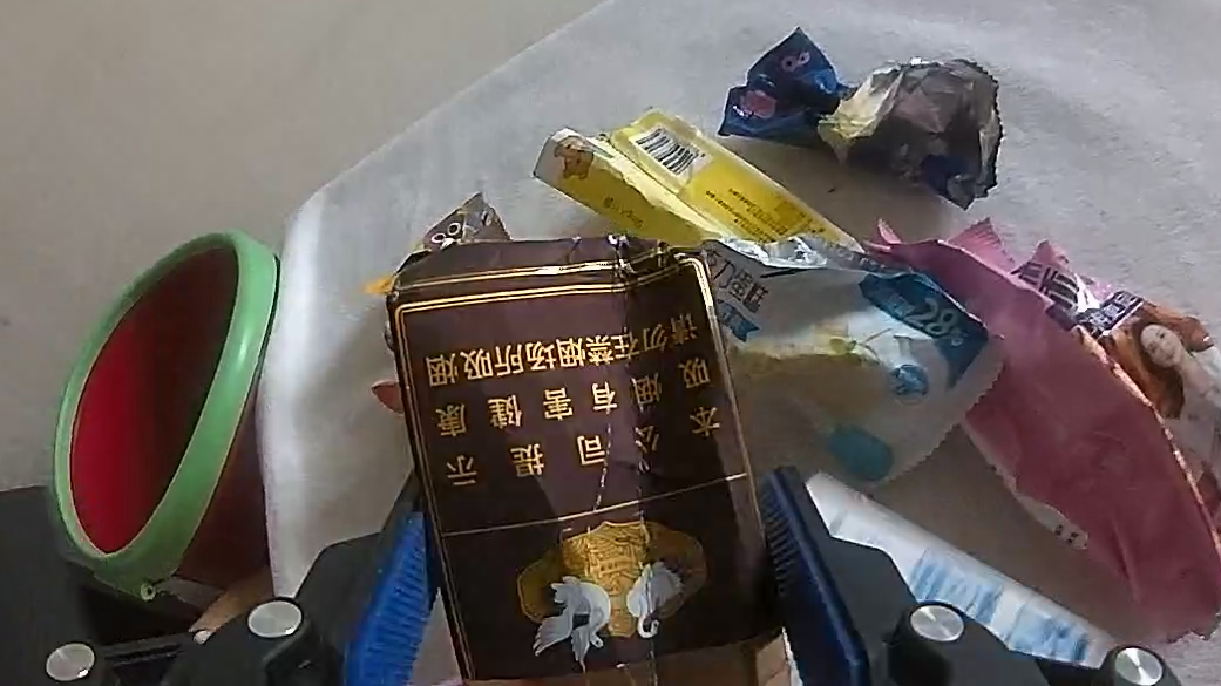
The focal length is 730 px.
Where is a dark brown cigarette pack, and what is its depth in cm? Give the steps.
Position in the image: (571, 413)
Edge pixels: (430, 513), (746, 454)
Span in the image = √((746 − 430)² + (513 − 454)²) = 321 px
Actual span ≈ 4.7 cm
Distance from the camera = focal length × actual span ÷ span in the image = 730 × 4.7 ÷ 321 = 10.7 cm
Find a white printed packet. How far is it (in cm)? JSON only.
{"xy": [857, 359], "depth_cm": 18.5}
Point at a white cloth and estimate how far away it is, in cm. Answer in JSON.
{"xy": [1189, 142], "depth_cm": 21.0}
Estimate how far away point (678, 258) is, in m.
0.107
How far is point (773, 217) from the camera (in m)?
0.248
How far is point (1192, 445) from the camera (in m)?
0.136
